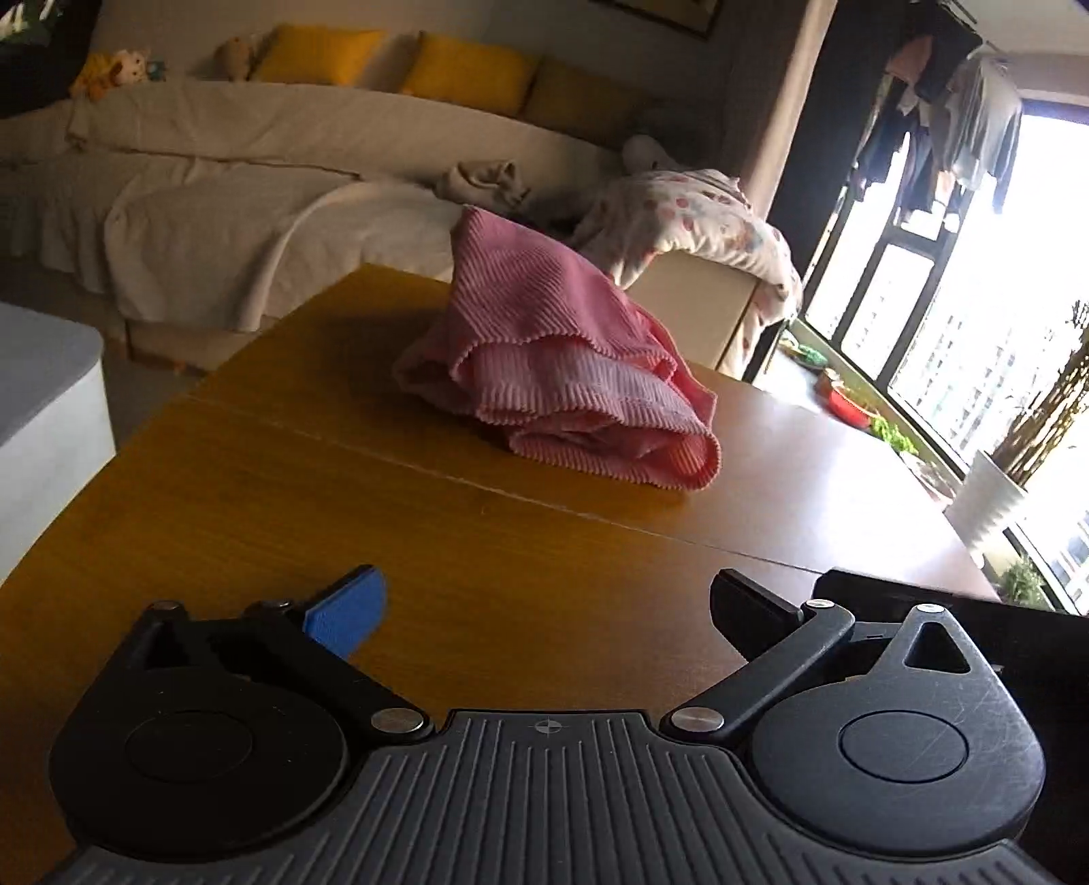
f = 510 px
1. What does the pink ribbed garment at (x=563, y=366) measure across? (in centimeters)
About 15.6 cm.
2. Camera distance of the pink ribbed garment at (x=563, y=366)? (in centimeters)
21.7 cm from the camera.
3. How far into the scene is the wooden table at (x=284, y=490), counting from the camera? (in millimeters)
Roughly 176 mm.
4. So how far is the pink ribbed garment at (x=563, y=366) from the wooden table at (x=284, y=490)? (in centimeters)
12.6 cm or so.
